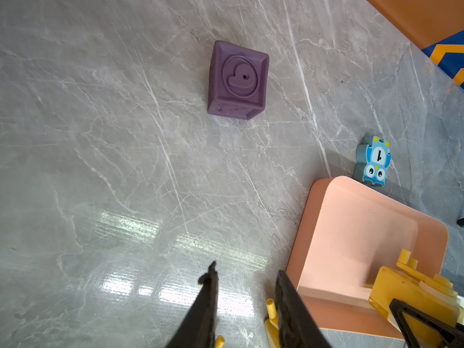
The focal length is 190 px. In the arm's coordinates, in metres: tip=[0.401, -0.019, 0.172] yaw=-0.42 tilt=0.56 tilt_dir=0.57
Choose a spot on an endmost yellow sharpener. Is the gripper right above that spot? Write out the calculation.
Endmost yellow sharpener: pixel (428, 294)
Going straight down, the gripper lands at: (208, 213)
Gap right in the picture ≈ 0.270 m
Gap up in the picture ≈ -0.100 m
Picture right, in the arm's axes = (cos(yaw), sin(yaw)) = (cos(-0.42), sin(-0.42)) = (0.913, -0.408)
Picture up, in the arm's axes = (-sin(yaw), cos(yaw)) = (0.408, 0.913)
Move = gap right × picture right + gap up × picture up = 0.270 × (0.913, -0.408) + (-0.100) × (0.408, 0.913) = (0.206, -0.201) m
New position = tip + move = (0.401, -0.019) + (0.206, -0.201) = (0.607, -0.220) m
Distance to move = √(0.206² + (-0.201)²) = 0.288 m
Lined up (within 0.02 m)? 0.288 ≥ 0.02, so no
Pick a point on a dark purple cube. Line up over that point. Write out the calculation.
Dark purple cube: pixel (238, 70)
Going straight down, the gripper lands at: (208, 213)
Gap right in the picture ≈ 0.023 m
Gap up in the picture ≈ 0.144 m
Picture right, in the arm's axes = (cos(yaw), sin(yaw)) = (cos(-0.42), sin(-0.42)) = (0.913, -0.408)
Picture up, in the arm's axes = (-sin(yaw), cos(yaw)) = (0.408, 0.913)
Move = gap right × picture right + gap up × picture up = 0.023 × (0.913, -0.408) + 0.144 × (0.408, 0.913) = (0.080, 0.122) m
New position = tip + move = (0.401, -0.019) + (0.080, 0.122) = (0.481, 0.103) m
Distance to move = √(0.080² + 0.122²) = 0.146 m
Lined up before moving (within 0.02 m)? 0.146 ≥ 0.02, so no
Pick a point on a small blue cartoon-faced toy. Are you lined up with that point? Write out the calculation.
Small blue cartoon-faced toy: pixel (372, 152)
Going straight down, the gripper lands at: (208, 213)
Gap right in the picture ≈ 0.246 m
Gap up in the picture ≈ 0.075 m
Picture right, in the arm's axes = (cos(yaw), sin(yaw)) = (cos(-0.42), sin(-0.42)) = (0.913, -0.408)
Picture up, in the arm's axes = (-sin(yaw), cos(yaw)) = (0.408, 0.913)
Move = gap right × picture right + gap up × picture up = 0.246 × (0.913, -0.408) + 0.075 × (0.408, 0.913) = (0.255, -0.032) m
New position = tip + move = (0.401, -0.019) + (0.255, -0.032) = (0.656, -0.051) m
Distance to move = √(0.255² + (-0.032)²) = 0.257 m
Lined up (within 0.02 m)? 0.257 ≥ 0.02, so no
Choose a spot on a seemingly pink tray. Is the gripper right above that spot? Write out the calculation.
Seemingly pink tray: pixel (356, 230)
Going straight down, the gripper lands at: (208, 213)
Gap right in the picture ≈ 0.238 m
Gap up in the picture ≈ -0.042 m
Picture right, in the arm's axes = (cos(yaw), sin(yaw)) = (cos(-0.42), sin(-0.42)) = (0.913, -0.408)
Picture up, in the arm's axes = (-sin(yaw), cos(yaw)) = (0.408, 0.913)
Move = gap right × picture right + gap up × picture up = 0.238 × (0.913, -0.408) + (-0.042) × (0.408, 0.913) = (0.200, -0.135) m
New position = tip + move = (0.401, -0.019) + (0.200, -0.135) = (0.601, -0.154) m
Distance to move = √(0.200² + (-0.135)²) = 0.241 m
Lined up (within 0.02 m)? 0.241 ≥ 0.02, so no
